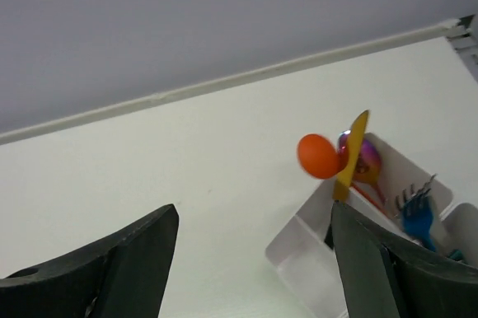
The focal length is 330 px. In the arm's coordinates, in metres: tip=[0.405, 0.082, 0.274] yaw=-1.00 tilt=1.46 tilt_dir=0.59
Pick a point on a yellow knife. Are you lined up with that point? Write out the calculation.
Yellow knife: pixel (353, 154)
Going straight down, the gripper lands at: (303, 308)
Offset right in the image ≈ 0.063 m
Offset up in the image ≈ 0.101 m
Image right, in the arm's axes = (cos(yaw), sin(yaw)) = (cos(-1.00), sin(-1.00)) = (0.540, -0.841)
Image up, in the arm's axes = (-sin(yaw), cos(yaw)) = (0.841, 0.540)
Move = offset right × image right + offset up × image up = 0.063 × (0.540, -0.841) + 0.101 × (0.841, 0.540) = (0.119, 0.002) m
Target = tip + move = (0.405, 0.082) + (0.119, 0.002) = (0.524, 0.084) m
Length of the move = √(0.119² + 0.002²) = 0.119 m
Lined up (within 0.02 m)? 0.119 ≥ 0.02, so no
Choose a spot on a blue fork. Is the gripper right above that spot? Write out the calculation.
Blue fork: pixel (419, 212)
Going straight down, the gripper lands at: (303, 308)
Offset right in the image ≈ 0.105 m
Offset up in the image ≈ 0.045 m
Image right, in the arm's axes = (cos(yaw), sin(yaw)) = (cos(-1.00), sin(-1.00)) = (0.540, -0.841)
Image up, in the arm's axes = (-sin(yaw), cos(yaw)) = (0.841, 0.540)
Move = offset right × image right + offset up × image up = 0.105 × (0.540, -0.841) + 0.045 × (0.841, 0.540) = (0.095, -0.064) m
Target = tip + move = (0.405, 0.082) + (0.095, -0.064) = (0.500, 0.018) m
Length of the move = √(0.095² + (-0.064)²) = 0.115 m
Lined up (within 0.02 m)? 0.115 ≥ 0.02, so no
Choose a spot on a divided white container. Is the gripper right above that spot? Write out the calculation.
Divided white container: pixel (305, 269)
Going straight down, the gripper lands at: (303, 308)
Offset right in the image ≈ 0.005 m
Offset up in the image ≈ 0.042 m
Image right, in the arm's axes = (cos(yaw), sin(yaw)) = (cos(-1.00), sin(-1.00)) = (0.540, -0.841)
Image up, in the arm's axes = (-sin(yaw), cos(yaw)) = (0.841, 0.540)
Move = offset right × image right + offset up × image up = 0.005 × (0.540, -0.841) + 0.042 × (0.841, 0.540) = (0.038, 0.018) m
Target = tip + move = (0.405, 0.082) + (0.038, 0.018) = (0.443, 0.100) m
Length of the move = √(0.038² + 0.018²) = 0.042 m
Lined up (within 0.02 m)? 0.042 ≥ 0.02, so no
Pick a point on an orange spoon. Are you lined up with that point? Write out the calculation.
Orange spoon: pixel (316, 155)
Going straight down, the gripper lands at: (303, 308)
Offset right in the image ≈ 0.031 m
Offset up in the image ≈ 0.100 m
Image right, in the arm's axes = (cos(yaw), sin(yaw)) = (cos(-1.00), sin(-1.00)) = (0.540, -0.841)
Image up, in the arm's axes = (-sin(yaw), cos(yaw)) = (0.841, 0.540)
Move = offset right × image right + offset up × image up = 0.031 × (0.540, -0.841) + 0.100 × (0.841, 0.540) = (0.101, 0.028) m
Target = tip + move = (0.405, 0.082) + (0.101, 0.028) = (0.506, 0.110) m
Length of the move = √(0.101² + 0.028²) = 0.105 m
Lined up (within 0.02 m)? 0.105 ≥ 0.02, so no
